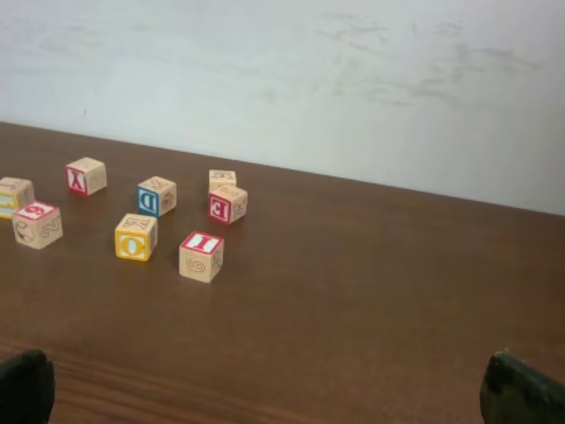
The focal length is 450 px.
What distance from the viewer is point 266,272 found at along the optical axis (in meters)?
0.413

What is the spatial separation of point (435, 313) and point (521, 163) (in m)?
0.309

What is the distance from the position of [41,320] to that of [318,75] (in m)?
0.424

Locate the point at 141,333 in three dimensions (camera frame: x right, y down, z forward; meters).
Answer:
(-0.105, 0.090, 0.327)

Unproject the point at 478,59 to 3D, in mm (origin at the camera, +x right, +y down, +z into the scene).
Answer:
(236, -184, 542)

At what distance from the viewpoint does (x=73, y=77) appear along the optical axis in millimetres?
611

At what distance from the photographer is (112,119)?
2.080ft

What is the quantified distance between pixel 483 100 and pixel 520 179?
124mm

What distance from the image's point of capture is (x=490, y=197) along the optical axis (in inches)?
24.42

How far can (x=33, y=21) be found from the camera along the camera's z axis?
0.581 meters

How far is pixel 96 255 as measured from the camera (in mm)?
401

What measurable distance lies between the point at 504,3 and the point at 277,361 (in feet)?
1.545

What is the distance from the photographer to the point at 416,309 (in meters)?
0.396

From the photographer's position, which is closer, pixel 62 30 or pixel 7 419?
pixel 7 419

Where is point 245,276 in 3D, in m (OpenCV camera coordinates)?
(-0.034, 0.059, 0.404)

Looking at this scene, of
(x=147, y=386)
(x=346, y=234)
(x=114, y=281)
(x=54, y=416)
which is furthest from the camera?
(x=346, y=234)

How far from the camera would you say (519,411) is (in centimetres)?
8.3

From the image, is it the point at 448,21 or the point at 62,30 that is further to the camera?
the point at 62,30

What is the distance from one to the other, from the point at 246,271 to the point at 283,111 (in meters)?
0.271

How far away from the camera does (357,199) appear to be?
58.0 cm

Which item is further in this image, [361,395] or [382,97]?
[382,97]

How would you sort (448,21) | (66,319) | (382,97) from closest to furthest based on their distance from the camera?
(66,319)
(448,21)
(382,97)

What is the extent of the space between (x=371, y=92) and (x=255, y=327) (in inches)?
14.15
